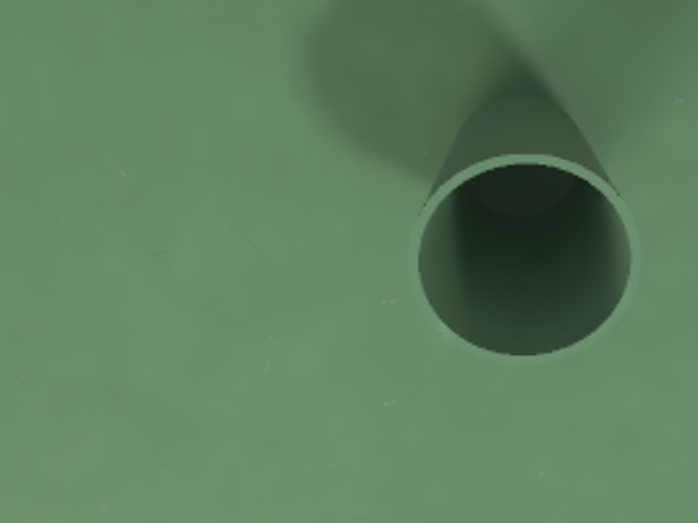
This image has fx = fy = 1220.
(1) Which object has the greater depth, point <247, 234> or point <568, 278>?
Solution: Point <247, 234>
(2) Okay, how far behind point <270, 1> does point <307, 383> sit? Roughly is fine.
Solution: Approx. 0.06 m
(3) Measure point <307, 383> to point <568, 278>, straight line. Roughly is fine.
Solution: Approx. 0.13 m
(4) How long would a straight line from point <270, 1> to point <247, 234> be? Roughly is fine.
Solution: Approx. 0.09 m
